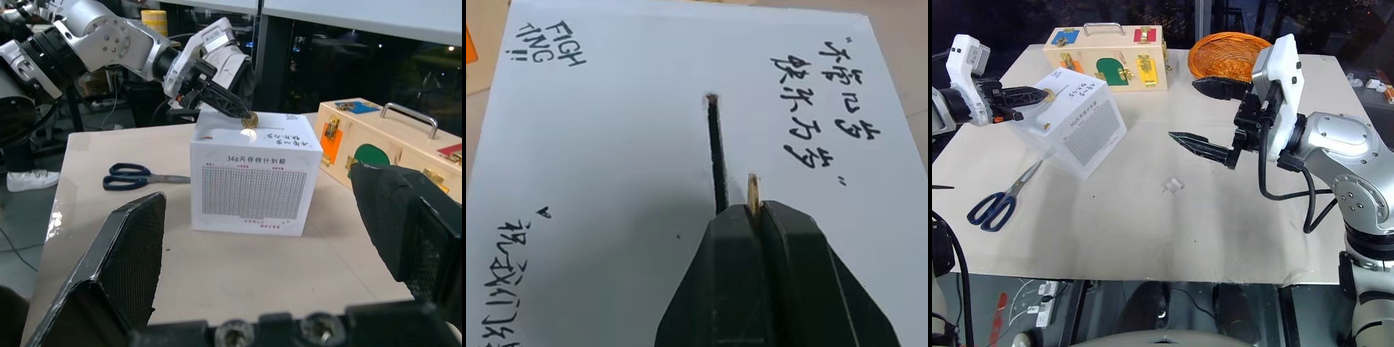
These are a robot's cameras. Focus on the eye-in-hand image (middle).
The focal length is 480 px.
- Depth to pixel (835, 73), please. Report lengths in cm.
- Approx. 14.5 centimetres.
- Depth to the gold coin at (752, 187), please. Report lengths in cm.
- Approx. 11.3 centimetres.
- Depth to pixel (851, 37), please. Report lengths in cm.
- Approx. 15.6 centimetres.
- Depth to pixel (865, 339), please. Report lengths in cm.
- Approx. 6.1 centimetres.
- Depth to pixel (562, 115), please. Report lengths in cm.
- Approx. 12.5 centimetres.
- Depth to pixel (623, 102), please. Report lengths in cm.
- Approx. 13.0 centimetres.
